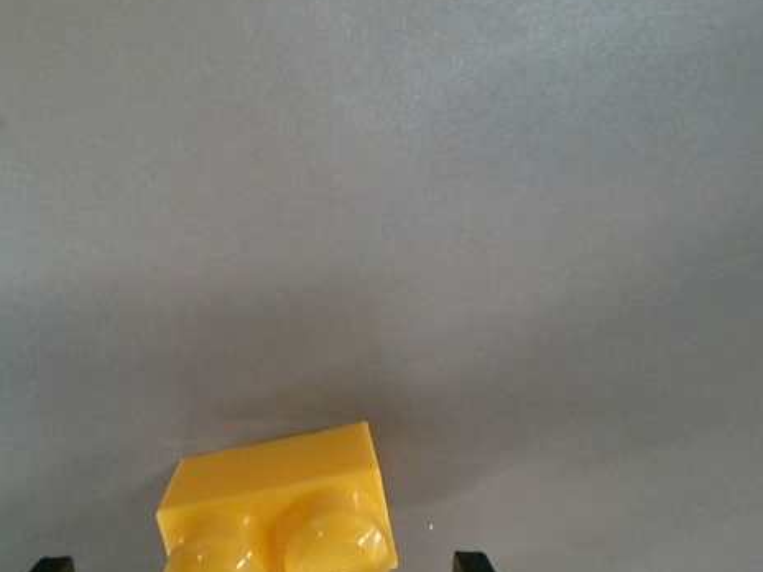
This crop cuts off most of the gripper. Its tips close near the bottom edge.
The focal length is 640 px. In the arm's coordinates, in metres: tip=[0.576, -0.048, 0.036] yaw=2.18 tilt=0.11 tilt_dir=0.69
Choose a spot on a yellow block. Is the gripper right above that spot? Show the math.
Yellow block: pixel (267, 516)
Going straight down, the gripper lands at: (267, 566)
Gap right in the picture ≈ -0.001 m
Gap up in the picture ≈ 0.008 m
Picture right, in the arm's axes = (cos(yaw), sin(yaw)) = (cos(2.18), sin(2.18)) = (-0.572, 0.820)
Picture up, in the arm's axes = (-sin(yaw), cos(yaw)) = (-0.820, -0.572)
Move = gap right · picture right + gap up · picture up = -0.001 · (-0.572, 0.820) + 0.008 · (-0.820, -0.572) = (-0.006, -0.005) m
Target = tip + move = (0.576, -0.048) + (-0.006, -0.005) = (0.570, -0.053) m
Length of the move = √((-0.006)² + (-0.005)²) = 0.008 m
Lined up (within 0.02 m)? 0.008 < 0.02, so yes
